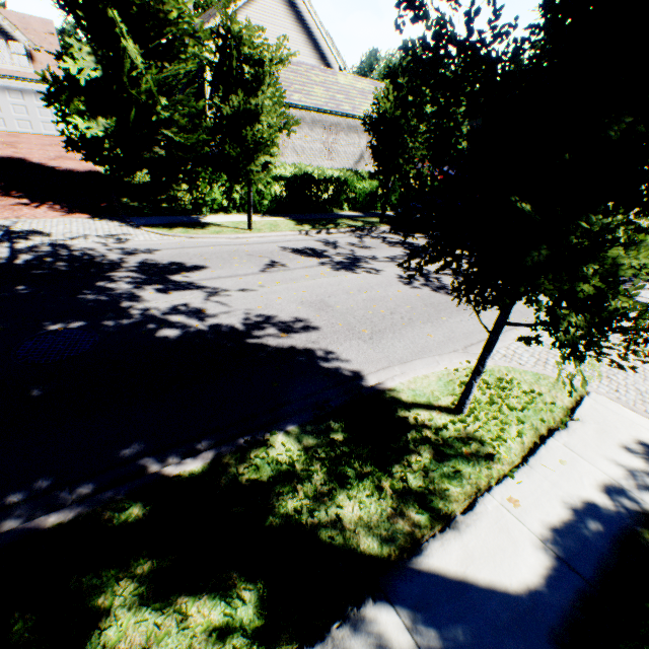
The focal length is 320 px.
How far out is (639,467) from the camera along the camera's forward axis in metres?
4.43

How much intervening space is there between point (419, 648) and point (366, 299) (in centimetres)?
672

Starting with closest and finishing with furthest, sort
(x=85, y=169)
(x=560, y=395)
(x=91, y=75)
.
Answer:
(x=560, y=395) < (x=91, y=75) < (x=85, y=169)

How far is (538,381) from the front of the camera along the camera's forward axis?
5.93 metres

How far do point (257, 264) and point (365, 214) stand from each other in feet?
34.2

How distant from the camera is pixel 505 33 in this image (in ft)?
7.97

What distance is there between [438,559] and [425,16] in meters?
4.55

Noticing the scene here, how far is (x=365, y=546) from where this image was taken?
3191mm

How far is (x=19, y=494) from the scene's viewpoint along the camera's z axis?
3377 millimetres

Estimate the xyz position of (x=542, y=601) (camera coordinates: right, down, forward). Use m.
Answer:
(1.98, 2.52, 2.95)

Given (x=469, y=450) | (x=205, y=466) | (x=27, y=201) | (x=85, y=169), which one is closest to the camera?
(x=205, y=466)

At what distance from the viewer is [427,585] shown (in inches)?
117

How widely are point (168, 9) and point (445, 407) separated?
1562 centimetres

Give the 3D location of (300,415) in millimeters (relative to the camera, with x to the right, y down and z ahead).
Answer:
(-337, 1285, 4594)

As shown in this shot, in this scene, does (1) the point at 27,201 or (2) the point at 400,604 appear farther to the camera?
(1) the point at 27,201

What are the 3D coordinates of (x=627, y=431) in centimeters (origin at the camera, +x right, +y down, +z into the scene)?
(471, 166, 505)

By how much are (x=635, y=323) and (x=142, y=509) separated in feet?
17.1

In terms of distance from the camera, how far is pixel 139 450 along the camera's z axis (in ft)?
13.0

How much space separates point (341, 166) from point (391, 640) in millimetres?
22296

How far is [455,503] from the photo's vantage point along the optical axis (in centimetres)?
369

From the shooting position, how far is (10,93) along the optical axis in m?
23.2

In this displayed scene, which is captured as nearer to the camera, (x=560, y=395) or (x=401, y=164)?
(x=560, y=395)

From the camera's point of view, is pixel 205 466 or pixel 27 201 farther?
pixel 27 201
